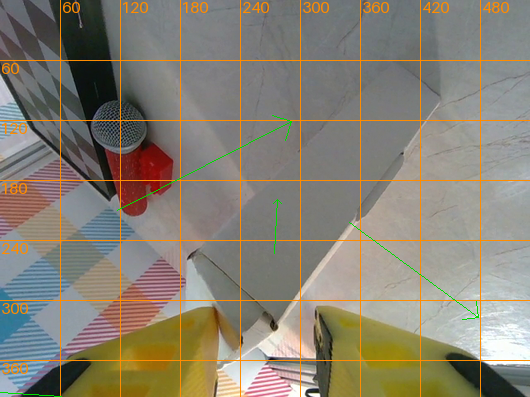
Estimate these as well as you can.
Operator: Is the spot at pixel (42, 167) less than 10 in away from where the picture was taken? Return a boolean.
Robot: False
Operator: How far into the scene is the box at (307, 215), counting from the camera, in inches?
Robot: 4.1 in.
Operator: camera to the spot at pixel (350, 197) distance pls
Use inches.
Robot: 4.3 in.
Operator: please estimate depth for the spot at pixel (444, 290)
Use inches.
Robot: 8.9 in.
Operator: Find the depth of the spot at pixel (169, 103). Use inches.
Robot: 11.6 in.
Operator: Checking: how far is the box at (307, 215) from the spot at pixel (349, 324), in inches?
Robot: 1.5 in.
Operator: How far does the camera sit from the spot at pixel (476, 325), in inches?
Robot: 9.0 in.
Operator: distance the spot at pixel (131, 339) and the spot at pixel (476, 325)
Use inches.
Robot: 9.8 in.
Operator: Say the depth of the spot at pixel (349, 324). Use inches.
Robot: 3.0 in.
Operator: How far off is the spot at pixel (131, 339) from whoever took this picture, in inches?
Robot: 2.8 in.
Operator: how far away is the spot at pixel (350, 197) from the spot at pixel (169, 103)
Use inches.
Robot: 9.2 in.
